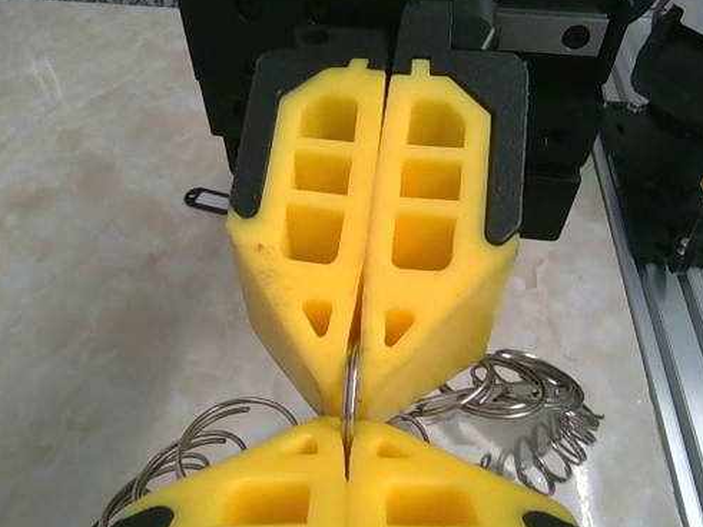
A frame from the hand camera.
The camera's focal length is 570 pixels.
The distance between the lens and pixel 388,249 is 9cm.
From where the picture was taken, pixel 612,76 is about 59cm away.
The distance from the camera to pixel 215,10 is 12cm.
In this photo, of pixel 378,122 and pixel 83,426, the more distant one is pixel 83,426.
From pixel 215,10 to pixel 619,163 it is 46cm.
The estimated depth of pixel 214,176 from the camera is 49cm.
